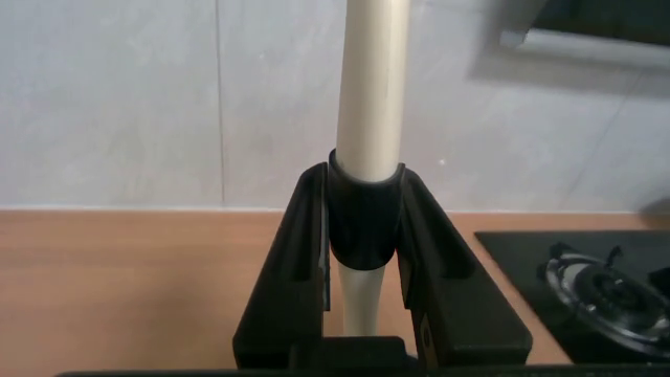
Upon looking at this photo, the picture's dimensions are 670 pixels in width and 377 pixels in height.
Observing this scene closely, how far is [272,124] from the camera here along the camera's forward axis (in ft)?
1.988

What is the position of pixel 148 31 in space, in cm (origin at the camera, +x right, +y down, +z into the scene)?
(-26.9, -23.2, 48.7)

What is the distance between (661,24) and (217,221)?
2.429 feet

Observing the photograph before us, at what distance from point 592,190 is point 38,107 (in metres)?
1.099

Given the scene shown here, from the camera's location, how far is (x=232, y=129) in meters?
0.599

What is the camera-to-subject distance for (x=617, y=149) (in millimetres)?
712

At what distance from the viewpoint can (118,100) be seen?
21.09 inches

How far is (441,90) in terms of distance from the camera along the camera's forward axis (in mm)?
602

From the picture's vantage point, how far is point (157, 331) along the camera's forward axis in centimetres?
42.4

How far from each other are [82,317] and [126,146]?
29.1 cm

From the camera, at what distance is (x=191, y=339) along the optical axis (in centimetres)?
42.2

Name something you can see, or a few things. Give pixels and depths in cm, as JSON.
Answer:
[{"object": "burner", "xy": [606, 304], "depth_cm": 51.4}]

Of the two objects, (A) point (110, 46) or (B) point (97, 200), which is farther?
(B) point (97, 200)

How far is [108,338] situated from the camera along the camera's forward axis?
0.404 m

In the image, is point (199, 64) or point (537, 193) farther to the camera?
point (537, 193)

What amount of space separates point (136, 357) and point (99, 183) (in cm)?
36.5

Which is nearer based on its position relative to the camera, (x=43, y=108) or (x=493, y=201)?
(x=43, y=108)

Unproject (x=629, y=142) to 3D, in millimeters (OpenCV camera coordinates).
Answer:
(626, -103, 705)
